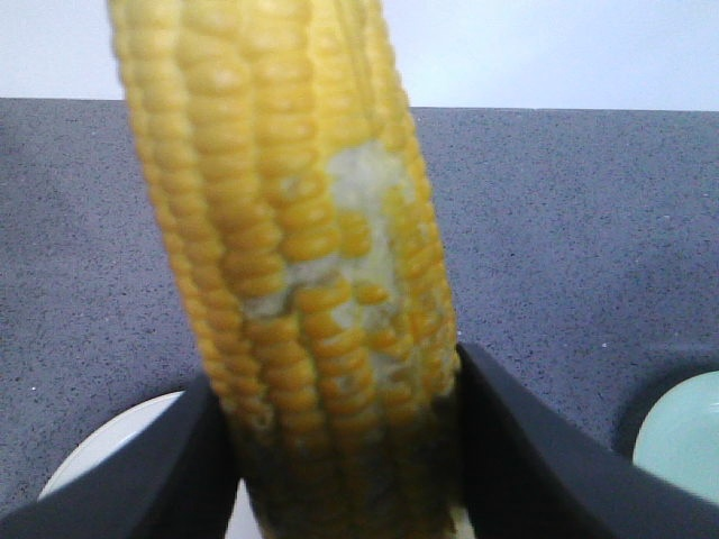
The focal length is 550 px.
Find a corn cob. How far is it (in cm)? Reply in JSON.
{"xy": [278, 148], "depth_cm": 7.5}
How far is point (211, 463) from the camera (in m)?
0.074
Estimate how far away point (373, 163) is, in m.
0.080
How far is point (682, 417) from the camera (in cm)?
38.6
